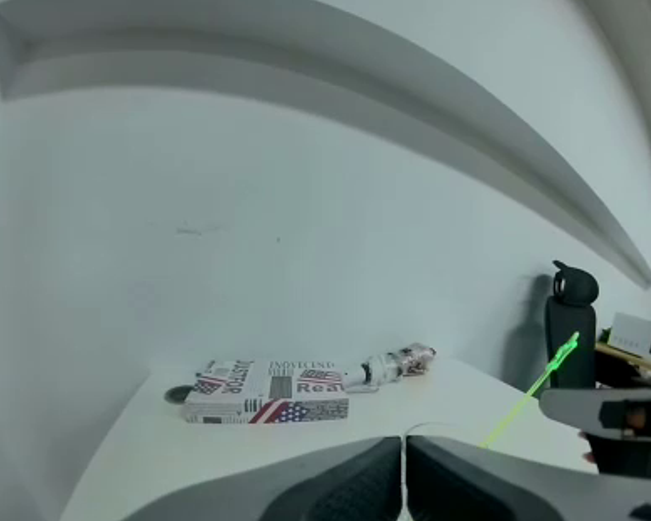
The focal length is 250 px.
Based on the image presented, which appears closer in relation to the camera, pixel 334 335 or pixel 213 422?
pixel 213 422

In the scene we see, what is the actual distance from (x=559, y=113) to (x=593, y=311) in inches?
35.31

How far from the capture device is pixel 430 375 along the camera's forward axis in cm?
54.4

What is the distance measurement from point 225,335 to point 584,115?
1536 mm

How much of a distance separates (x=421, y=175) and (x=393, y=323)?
0.411 meters

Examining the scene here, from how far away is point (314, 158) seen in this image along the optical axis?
1.898 ft

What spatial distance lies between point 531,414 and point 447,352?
34.7 cm

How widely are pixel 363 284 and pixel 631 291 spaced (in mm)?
3038

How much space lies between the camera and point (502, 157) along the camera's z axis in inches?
29.09

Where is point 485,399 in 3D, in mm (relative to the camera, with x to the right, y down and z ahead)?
(334, 296, 413)

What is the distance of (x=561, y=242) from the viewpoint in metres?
0.863

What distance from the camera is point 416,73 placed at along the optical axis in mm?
544

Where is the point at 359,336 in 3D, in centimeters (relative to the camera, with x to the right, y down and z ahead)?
(8.0, 18.8, 60.2)

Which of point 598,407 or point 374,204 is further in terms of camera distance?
point 374,204

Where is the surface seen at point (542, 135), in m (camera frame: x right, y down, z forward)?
(0.628, -0.429, 0.574)

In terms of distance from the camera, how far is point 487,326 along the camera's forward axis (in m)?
0.724

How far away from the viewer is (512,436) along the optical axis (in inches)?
11.05

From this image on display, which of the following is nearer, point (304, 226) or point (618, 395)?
point (618, 395)

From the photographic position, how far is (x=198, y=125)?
51.7cm

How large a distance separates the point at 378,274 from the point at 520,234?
0.629 meters

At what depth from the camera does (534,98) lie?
56.7 centimetres

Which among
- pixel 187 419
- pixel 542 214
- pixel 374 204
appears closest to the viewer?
pixel 187 419

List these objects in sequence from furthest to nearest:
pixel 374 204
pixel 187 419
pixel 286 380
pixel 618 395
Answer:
pixel 374 204 > pixel 286 380 > pixel 187 419 > pixel 618 395
